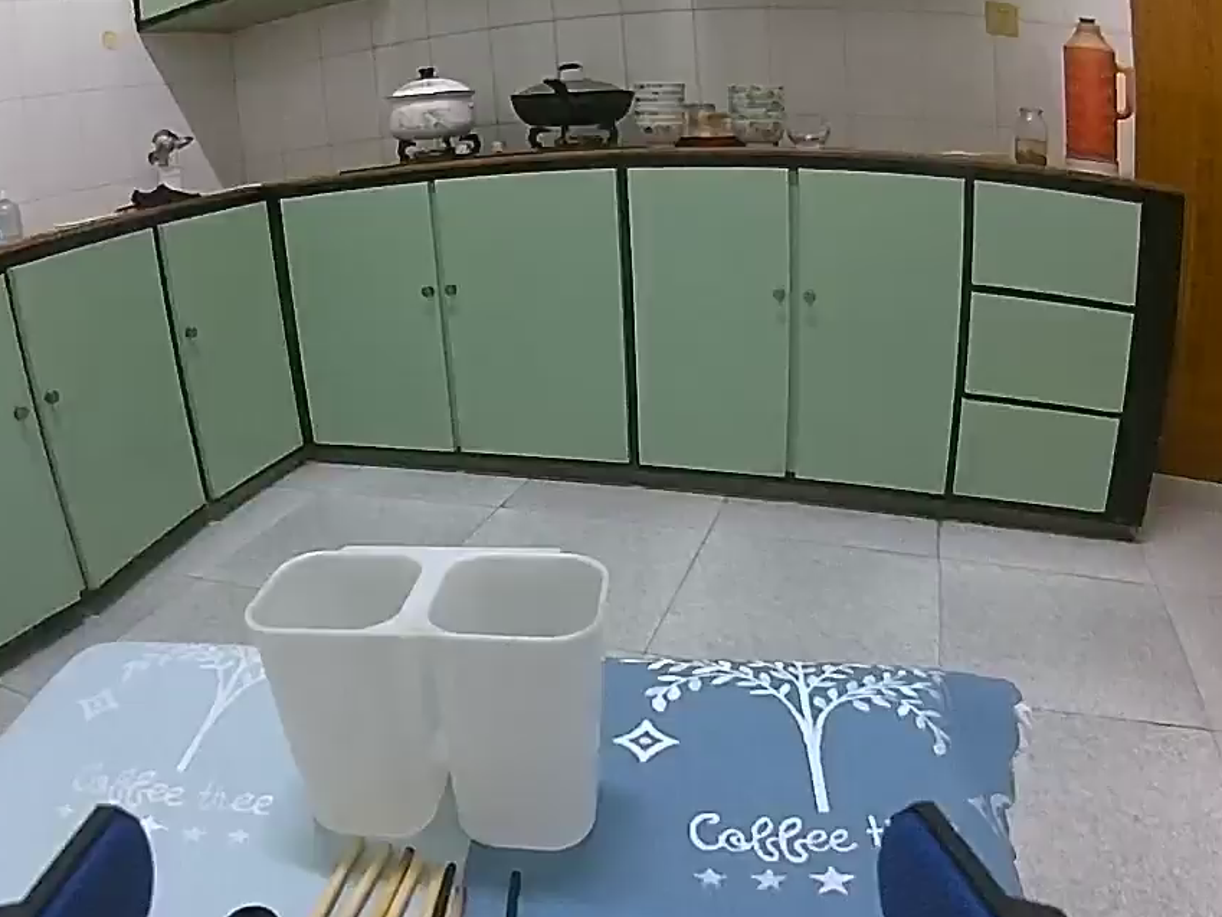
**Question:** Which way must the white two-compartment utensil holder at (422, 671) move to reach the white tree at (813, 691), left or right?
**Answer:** Right

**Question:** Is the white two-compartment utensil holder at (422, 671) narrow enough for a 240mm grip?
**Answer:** Yes

